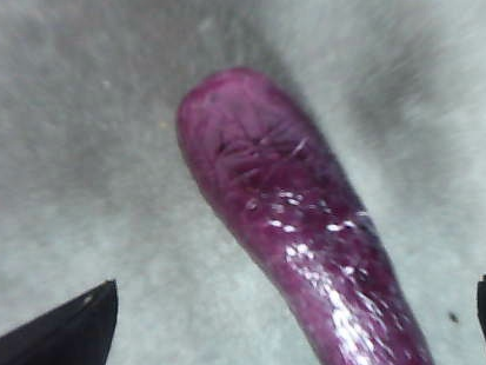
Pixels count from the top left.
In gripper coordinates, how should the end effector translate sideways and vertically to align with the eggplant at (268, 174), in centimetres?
Left 0.9 cm; up 2.3 cm
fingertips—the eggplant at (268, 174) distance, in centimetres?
Approximately 3.6 cm
